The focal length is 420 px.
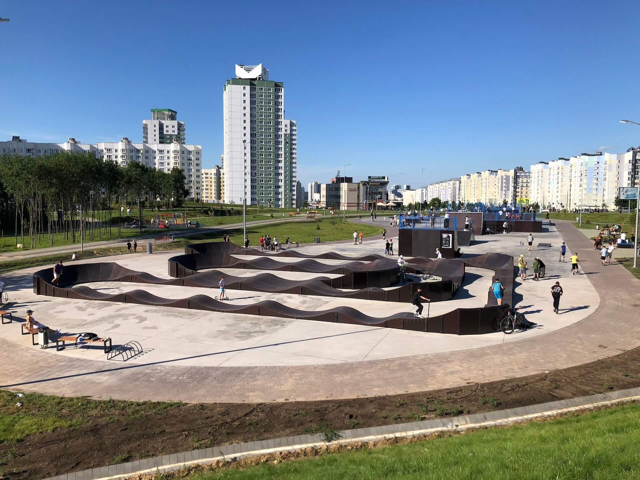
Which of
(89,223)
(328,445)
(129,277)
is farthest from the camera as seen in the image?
(89,223)

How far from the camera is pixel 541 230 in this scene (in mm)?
57438

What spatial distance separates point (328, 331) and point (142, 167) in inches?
2911

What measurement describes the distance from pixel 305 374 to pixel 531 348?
25.1 feet

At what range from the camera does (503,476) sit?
5605mm

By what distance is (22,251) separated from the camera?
40.2 meters

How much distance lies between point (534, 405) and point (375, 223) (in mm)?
68803

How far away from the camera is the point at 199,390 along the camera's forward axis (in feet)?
35.4

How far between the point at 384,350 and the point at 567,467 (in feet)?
26.9

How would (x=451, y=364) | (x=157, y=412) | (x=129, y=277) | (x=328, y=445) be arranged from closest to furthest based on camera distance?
(x=328, y=445), (x=157, y=412), (x=451, y=364), (x=129, y=277)

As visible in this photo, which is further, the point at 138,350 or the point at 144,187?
the point at 144,187

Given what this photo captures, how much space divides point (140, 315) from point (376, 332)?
410 inches

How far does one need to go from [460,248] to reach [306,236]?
23.4 m

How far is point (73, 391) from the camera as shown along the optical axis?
10828 millimetres

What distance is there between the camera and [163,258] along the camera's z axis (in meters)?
36.7

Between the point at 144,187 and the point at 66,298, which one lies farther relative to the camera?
the point at 144,187

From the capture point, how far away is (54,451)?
788cm

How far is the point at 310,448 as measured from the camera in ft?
25.2

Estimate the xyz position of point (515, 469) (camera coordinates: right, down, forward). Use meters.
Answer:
(2.71, 3.17, 5.79)

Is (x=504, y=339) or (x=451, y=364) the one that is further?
(x=504, y=339)

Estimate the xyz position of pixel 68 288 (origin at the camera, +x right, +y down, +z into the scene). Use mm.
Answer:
(-14375, 2757, 23938)

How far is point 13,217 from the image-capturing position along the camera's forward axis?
67.6m

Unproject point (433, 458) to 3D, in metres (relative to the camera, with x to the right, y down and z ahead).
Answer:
(1.81, 3.46, 6.63)
